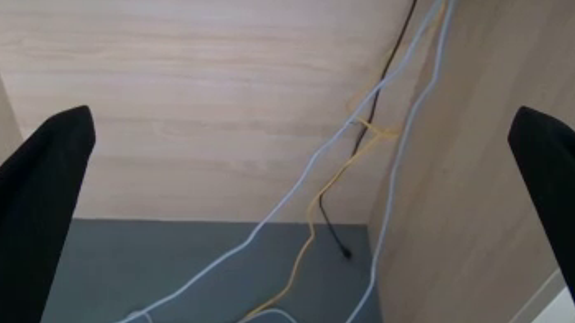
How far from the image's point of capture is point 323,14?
0.890 m

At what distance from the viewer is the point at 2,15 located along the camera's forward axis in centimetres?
85.7

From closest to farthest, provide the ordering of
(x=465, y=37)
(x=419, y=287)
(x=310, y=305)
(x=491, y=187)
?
(x=491, y=187)
(x=465, y=37)
(x=419, y=287)
(x=310, y=305)

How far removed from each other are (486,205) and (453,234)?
116 millimetres

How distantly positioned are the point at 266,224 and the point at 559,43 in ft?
2.682

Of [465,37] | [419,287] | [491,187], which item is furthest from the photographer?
[419,287]

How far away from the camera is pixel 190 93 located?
997mm

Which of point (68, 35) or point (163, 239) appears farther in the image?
point (163, 239)

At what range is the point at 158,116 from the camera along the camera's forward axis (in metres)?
1.036

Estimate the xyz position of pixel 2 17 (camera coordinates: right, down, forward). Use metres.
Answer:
(-0.446, -0.227, 0.859)

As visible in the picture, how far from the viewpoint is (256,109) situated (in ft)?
3.404

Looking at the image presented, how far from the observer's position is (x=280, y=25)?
0.902 metres

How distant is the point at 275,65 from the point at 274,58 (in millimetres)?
14

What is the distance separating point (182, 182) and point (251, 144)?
0.186 metres

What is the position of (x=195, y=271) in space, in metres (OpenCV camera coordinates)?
(-0.195, 0.238, 1.214)

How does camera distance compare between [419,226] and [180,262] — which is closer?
[419,226]

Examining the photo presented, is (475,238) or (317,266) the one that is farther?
(317,266)

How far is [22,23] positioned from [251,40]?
1.205 ft

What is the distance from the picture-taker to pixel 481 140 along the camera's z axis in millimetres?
761

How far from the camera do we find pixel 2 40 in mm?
891

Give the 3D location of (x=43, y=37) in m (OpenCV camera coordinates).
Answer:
(-0.393, -0.202, 0.890)

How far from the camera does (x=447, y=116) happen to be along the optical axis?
2.875 feet

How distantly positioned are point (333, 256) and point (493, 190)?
0.578 metres
